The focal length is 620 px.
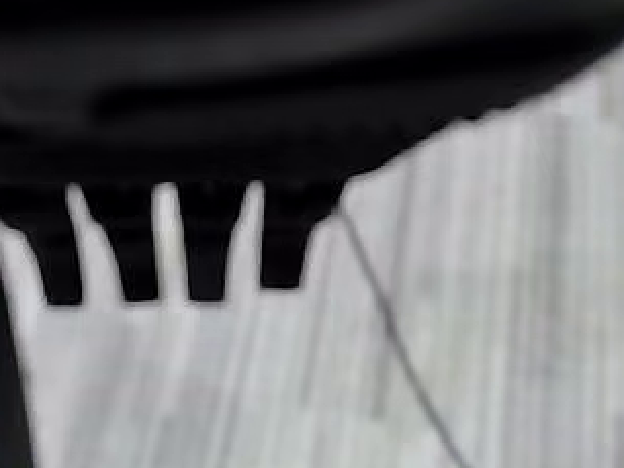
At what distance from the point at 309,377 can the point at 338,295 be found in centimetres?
10.6

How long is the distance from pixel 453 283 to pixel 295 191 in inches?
26.22

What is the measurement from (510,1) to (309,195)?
6.4 centimetres

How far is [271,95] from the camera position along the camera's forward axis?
0.202 feet

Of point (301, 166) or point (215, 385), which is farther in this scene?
point (215, 385)

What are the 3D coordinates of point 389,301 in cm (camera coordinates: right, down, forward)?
(8.8, 8.0, 74.5)

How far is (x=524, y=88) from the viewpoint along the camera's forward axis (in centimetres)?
6.8

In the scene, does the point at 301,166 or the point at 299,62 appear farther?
the point at 301,166

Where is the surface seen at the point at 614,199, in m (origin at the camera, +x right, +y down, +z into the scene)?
(0.348, -0.036, 0.812)

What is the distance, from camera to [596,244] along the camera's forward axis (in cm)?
78.4

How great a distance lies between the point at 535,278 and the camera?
76.2cm

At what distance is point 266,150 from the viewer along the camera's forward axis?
72 millimetres

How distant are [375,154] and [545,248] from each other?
2.446 ft

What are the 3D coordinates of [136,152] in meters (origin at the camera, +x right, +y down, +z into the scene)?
(-0.020, -0.009, 0.067)

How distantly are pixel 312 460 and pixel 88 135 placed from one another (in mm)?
648

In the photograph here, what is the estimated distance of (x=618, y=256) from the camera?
77.7cm

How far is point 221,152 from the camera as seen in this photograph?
2.79 inches

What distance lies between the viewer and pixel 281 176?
0.081 meters

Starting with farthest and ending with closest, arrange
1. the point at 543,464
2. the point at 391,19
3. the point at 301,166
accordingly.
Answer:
1. the point at 543,464
2. the point at 301,166
3. the point at 391,19

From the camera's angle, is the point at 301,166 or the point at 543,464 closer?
the point at 301,166

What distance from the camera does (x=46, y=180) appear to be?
0.072 m

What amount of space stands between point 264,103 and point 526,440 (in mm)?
686

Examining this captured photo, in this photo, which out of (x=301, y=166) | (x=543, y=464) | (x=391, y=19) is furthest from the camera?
(x=543, y=464)
